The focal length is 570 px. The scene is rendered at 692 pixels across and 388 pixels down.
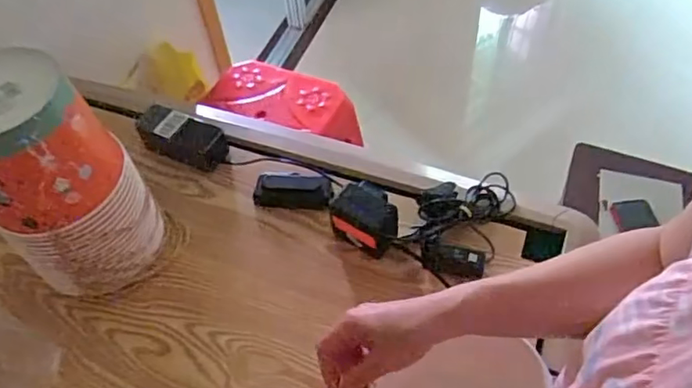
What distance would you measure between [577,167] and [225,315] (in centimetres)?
83.2

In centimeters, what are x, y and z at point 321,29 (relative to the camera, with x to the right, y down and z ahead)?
(-9.7, -64.6, 226.0)

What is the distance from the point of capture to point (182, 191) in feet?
2.61

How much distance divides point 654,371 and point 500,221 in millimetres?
438

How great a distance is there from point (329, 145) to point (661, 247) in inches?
19.45

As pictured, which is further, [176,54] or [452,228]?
[176,54]

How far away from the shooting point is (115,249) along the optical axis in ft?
2.18

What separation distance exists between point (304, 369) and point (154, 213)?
268 millimetres

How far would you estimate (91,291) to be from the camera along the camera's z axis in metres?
0.71

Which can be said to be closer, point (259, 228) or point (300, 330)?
point (300, 330)

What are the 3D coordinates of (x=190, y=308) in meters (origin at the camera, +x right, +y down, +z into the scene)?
(-0.188, 0.139, 0.695)

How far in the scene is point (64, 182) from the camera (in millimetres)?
583

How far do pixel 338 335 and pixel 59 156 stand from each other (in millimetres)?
327

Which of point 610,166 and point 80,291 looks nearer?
point 80,291

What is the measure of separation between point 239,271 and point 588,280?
422mm

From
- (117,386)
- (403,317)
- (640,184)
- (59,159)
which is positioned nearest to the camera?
(403,317)

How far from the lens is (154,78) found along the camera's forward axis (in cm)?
122.0

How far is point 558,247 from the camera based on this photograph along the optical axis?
723mm

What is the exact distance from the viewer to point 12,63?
581mm

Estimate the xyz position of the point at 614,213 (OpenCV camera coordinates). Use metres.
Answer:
(0.532, 0.038, 1.132)

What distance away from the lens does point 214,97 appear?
3.741ft

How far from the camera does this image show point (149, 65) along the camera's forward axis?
47.62 inches

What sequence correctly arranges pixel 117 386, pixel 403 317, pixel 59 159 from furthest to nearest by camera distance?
pixel 117 386 → pixel 59 159 → pixel 403 317
